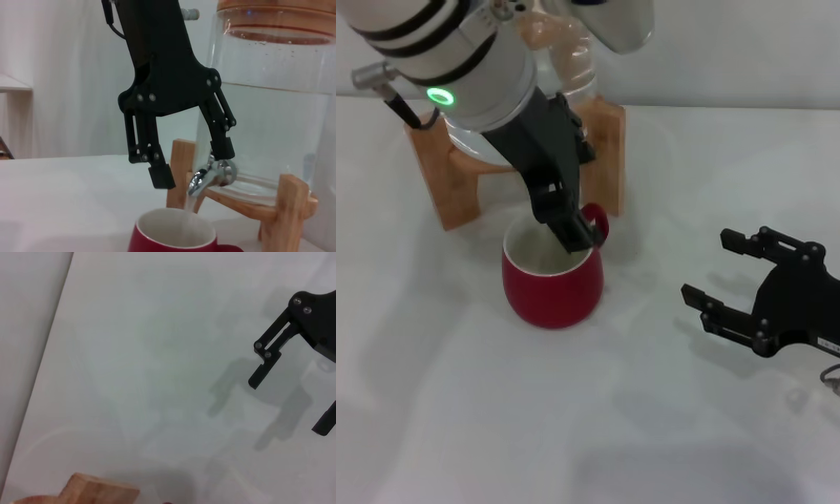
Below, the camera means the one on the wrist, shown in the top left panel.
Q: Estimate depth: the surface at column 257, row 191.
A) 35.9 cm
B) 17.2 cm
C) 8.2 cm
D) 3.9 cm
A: A)
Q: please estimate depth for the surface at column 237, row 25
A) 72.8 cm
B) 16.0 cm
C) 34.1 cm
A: C)
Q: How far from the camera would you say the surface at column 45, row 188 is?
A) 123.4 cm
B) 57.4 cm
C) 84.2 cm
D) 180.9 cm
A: B)
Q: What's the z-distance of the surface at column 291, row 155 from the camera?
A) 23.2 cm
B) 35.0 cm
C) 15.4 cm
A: B)
